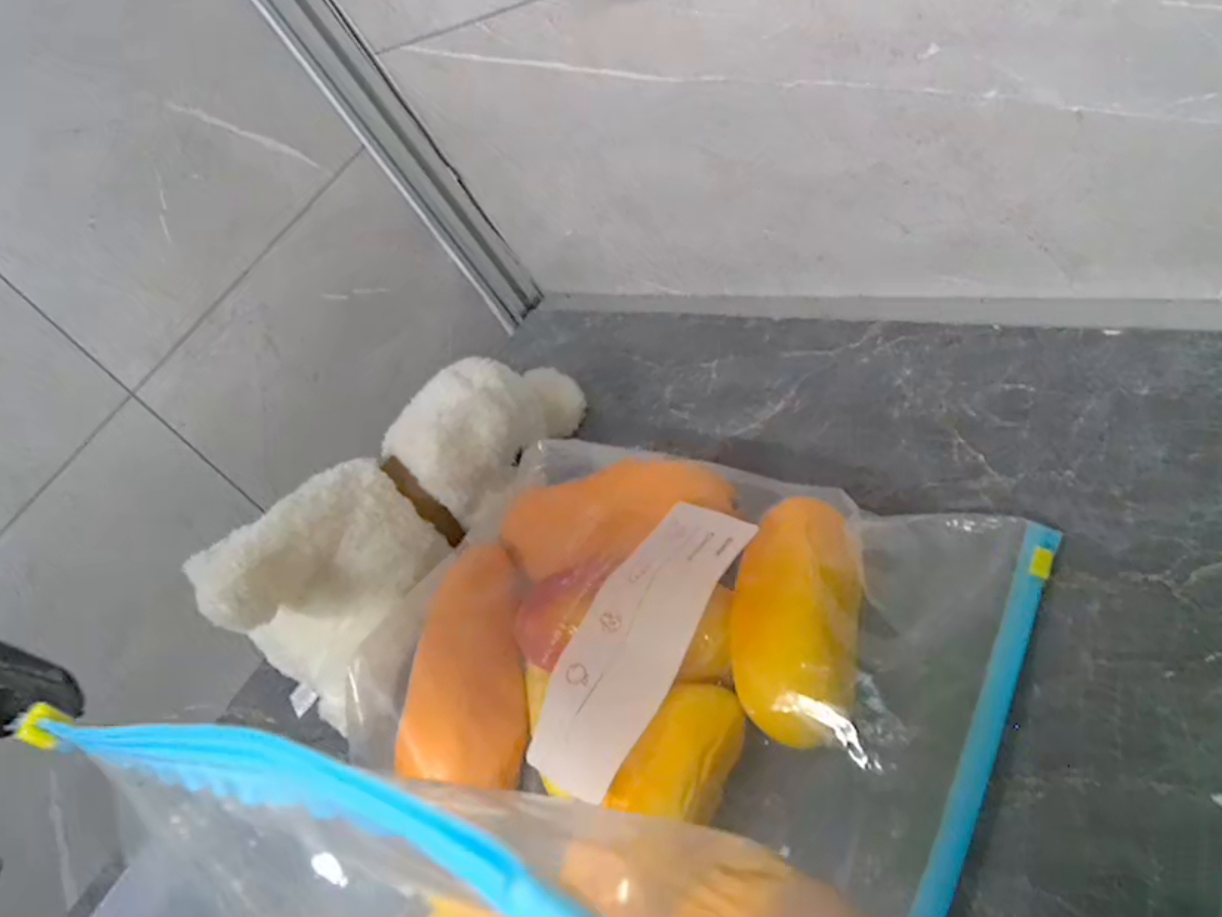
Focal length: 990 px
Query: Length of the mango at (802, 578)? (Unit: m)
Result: approximately 0.107 m
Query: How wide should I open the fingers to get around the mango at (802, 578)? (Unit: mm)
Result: approximately 55 mm
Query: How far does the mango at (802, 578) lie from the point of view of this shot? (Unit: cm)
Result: approximately 43.8 cm
